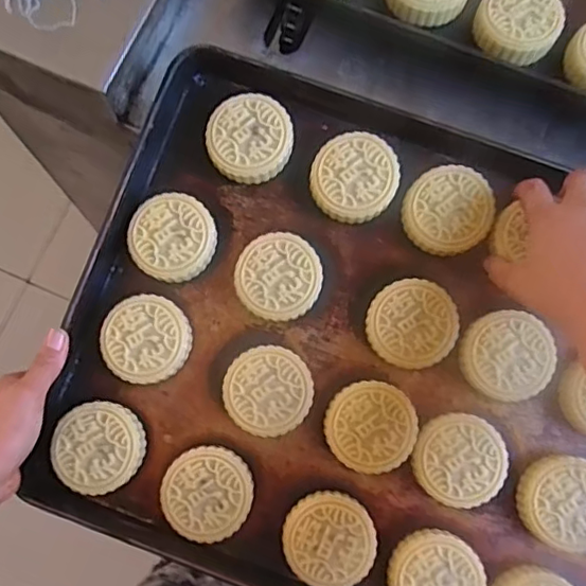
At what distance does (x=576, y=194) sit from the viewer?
44.5 cm

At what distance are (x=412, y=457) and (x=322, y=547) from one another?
0.099 meters

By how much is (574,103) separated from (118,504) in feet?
1.736

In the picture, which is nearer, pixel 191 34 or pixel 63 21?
pixel 63 21

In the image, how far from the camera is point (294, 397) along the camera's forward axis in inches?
18.99

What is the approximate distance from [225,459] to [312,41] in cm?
37.9

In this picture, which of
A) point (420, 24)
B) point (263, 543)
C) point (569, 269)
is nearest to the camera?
point (569, 269)

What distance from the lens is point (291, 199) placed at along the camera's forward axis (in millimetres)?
532

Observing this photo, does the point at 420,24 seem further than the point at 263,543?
Yes

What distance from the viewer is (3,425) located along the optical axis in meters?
0.421

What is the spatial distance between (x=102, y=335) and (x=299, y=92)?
0.263m

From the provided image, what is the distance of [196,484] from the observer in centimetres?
46.9

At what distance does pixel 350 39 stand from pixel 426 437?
361 mm

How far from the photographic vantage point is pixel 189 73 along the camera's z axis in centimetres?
52.2

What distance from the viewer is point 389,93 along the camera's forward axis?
55.5cm

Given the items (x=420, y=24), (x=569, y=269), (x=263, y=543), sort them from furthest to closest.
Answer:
(x=420, y=24) > (x=263, y=543) > (x=569, y=269)

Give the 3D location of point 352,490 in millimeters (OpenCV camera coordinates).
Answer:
(48, 161, 495)

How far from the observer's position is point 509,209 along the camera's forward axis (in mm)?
504

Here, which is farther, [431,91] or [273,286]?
[431,91]

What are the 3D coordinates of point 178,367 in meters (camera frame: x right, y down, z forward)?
(-0.093, 0.060, 0.492)

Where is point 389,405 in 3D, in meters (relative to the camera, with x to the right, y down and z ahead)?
(0.076, 0.089, 0.481)

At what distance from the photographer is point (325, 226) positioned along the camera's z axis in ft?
1.727

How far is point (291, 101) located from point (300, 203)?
0.088 meters
